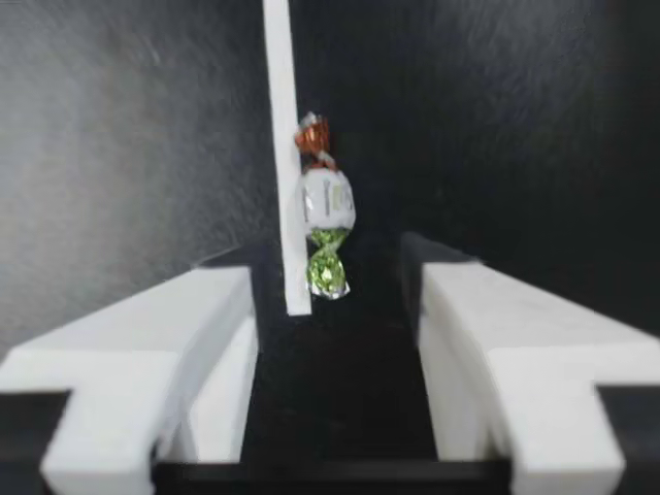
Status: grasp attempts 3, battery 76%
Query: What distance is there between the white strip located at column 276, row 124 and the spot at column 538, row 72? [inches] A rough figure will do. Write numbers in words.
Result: Four inches
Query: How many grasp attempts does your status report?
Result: 3
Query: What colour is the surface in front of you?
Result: Black
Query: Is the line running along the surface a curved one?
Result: No, it's straight.
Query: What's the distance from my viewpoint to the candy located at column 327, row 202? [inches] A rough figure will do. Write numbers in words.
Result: Nine inches
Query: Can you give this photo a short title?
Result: Gripper approaching a wrapped candy
